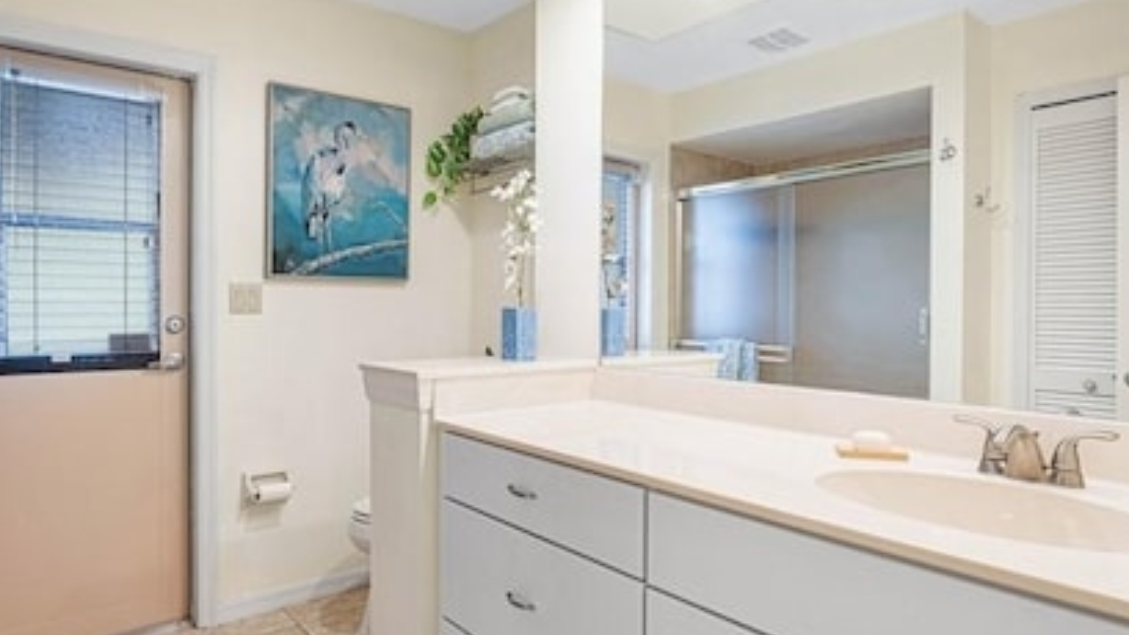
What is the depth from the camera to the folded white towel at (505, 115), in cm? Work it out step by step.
Edge pixels: (478, 123), (534, 109)
Actual size parallel to the image plane ~ 21.5 cm
Apparent size = sqrt((534 - 478)**2 + (123 - 109)**2) = 58 px
Focal length ~ 690 px
Distance from the camera = focal length * actual size / apparent size = 690 * 21.5 / 58 = 255.8 cm
